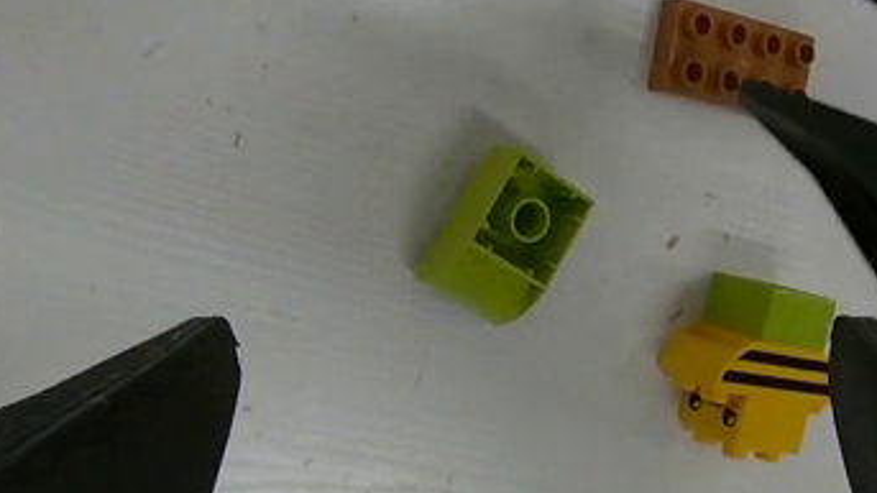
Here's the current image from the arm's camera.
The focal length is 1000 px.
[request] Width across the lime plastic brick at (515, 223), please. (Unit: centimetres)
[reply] Close to 3.5 cm.
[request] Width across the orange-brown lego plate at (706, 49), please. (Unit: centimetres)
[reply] Close to 3.0 cm.
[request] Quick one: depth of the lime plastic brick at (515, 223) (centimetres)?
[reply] I'd estimate 30.6 cm.
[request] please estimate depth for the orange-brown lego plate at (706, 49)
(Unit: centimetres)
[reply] Estimated at 34.1 cm.
